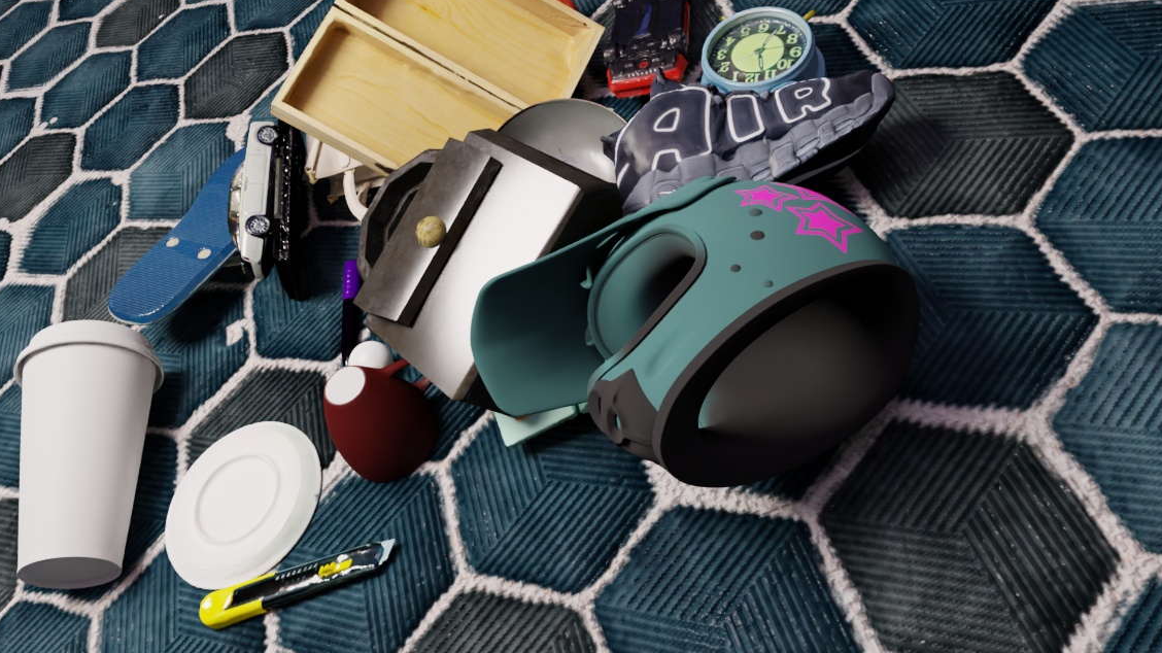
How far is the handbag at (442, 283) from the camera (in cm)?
75.8
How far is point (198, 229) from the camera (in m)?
1.00
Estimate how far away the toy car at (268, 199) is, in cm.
96.7
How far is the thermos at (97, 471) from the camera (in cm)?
86.5
